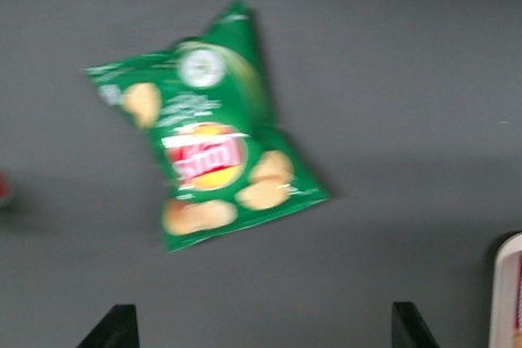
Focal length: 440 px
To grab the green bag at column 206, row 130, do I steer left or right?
Left
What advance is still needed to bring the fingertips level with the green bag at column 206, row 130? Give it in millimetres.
Approximately 256 mm
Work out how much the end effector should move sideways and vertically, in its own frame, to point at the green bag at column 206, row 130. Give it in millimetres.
Left: 68 mm, up: 43 mm
